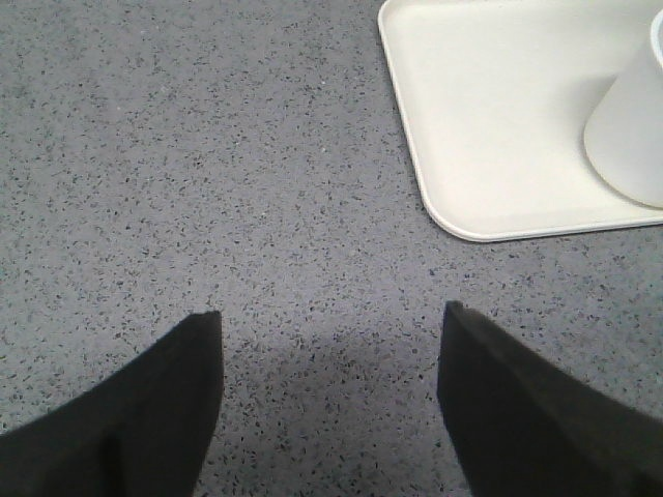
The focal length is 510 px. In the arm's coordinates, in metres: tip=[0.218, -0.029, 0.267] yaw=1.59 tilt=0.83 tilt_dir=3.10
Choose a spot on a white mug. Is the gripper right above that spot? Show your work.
White mug: pixel (625, 126)
Going straight down, the gripper lands at: (299, 436)
Error right in the image ≈ 0.175 m
Error up in the image ≈ 0.164 m
Image right, in the arm's axes = (cos(yaw), sin(yaw)) = (cos(1.59), sin(1.59)) = (-0.019, 1.000)
Image up, in the arm's axes = (-sin(yaw), cos(yaw)) = (-1.000, -0.019)
Move = error right × image right + error up × image up = 0.175 × (-0.019, 1.000) + 0.164 × (-1.000, -0.019) = (-0.167, 0.172) m
Goal = tip + move = (0.218, -0.029) + (-0.167, 0.172) = (0.051, 0.143) m
Distance to move = √((-0.167)² + 0.172²) = 0.240 m
Lined up (within 0.02 m)? 0.240 ≥ 0.02, so no
